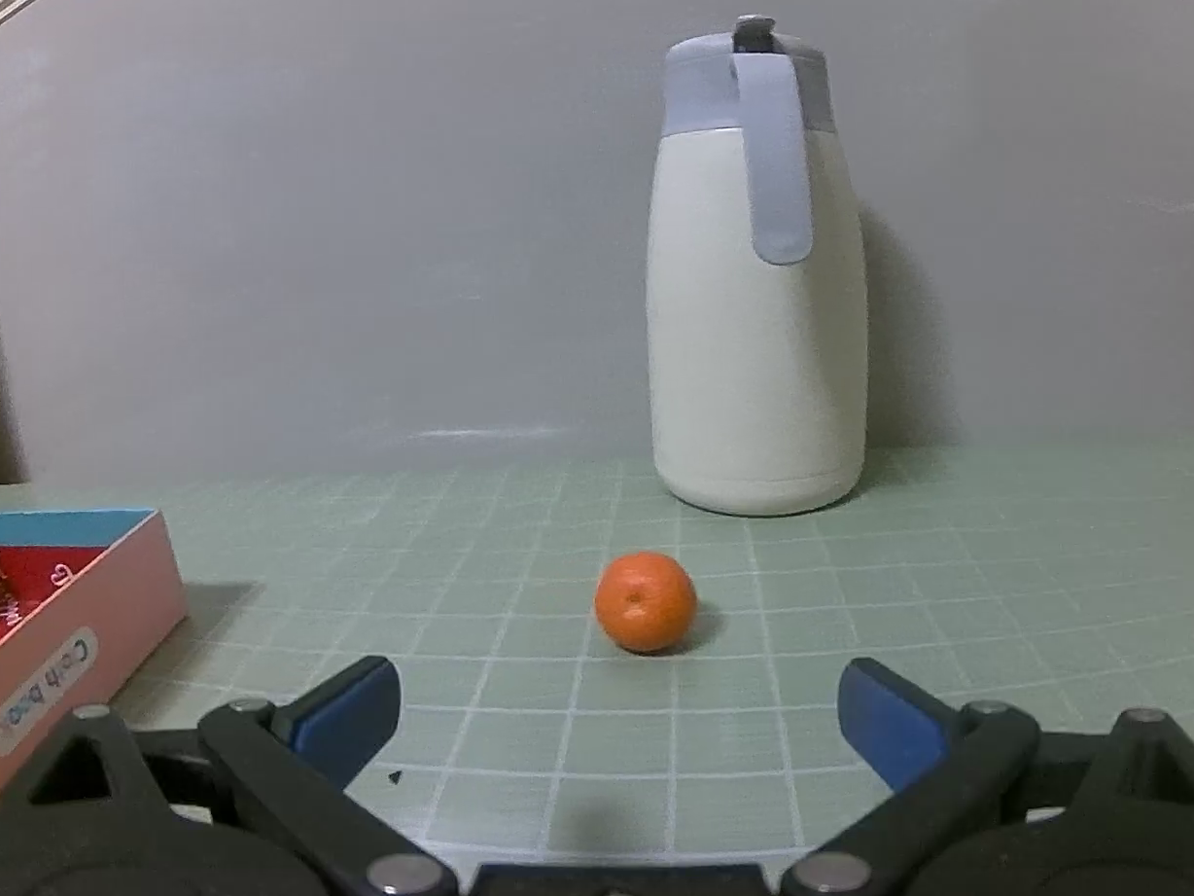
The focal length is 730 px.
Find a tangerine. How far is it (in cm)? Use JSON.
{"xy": [647, 599], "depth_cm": 26.0}
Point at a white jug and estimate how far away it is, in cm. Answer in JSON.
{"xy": [755, 297], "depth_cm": 33.7}
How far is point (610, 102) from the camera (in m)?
0.430
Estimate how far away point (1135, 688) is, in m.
0.214
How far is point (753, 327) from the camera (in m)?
0.343
